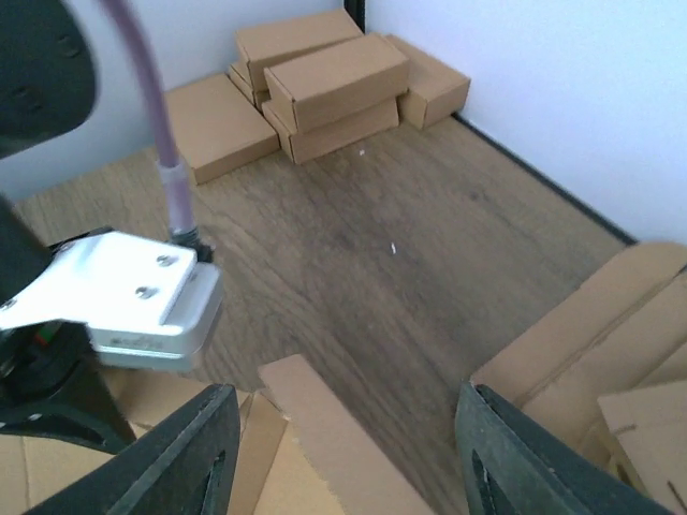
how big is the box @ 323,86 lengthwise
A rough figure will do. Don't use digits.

two hundred millimetres

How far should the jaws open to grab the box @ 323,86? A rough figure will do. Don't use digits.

one hundred five millimetres

